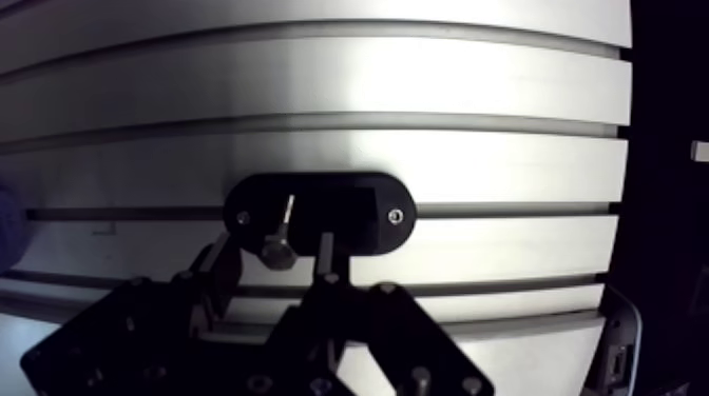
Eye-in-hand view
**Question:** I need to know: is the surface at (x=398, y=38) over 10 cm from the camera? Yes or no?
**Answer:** Yes

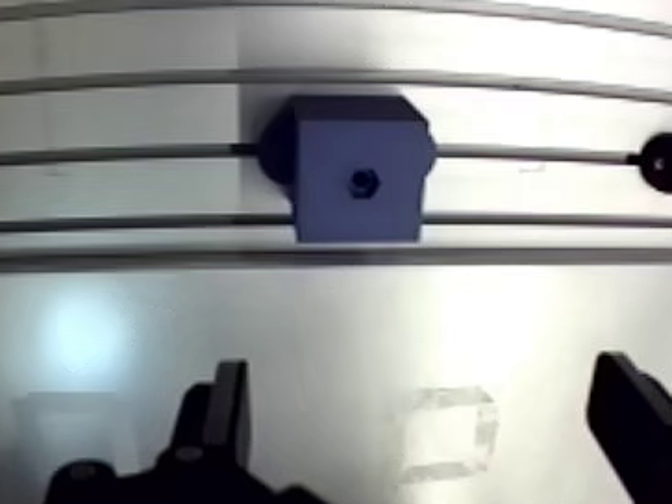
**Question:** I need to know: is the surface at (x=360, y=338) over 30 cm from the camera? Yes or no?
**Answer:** Yes

